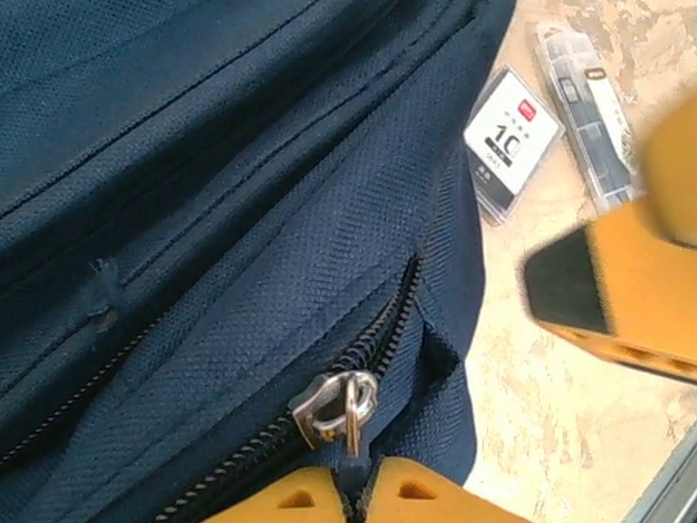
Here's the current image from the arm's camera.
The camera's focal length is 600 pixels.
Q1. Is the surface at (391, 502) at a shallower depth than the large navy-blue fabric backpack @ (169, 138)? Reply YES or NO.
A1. YES

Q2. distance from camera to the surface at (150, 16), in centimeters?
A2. 11.6 cm

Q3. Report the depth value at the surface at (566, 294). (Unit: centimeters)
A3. 13.7 cm

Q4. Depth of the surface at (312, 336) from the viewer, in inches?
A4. 3.5 in

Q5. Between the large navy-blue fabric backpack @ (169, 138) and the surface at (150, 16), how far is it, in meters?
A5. 0.029 m

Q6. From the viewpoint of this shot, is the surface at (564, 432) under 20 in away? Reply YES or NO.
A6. YES

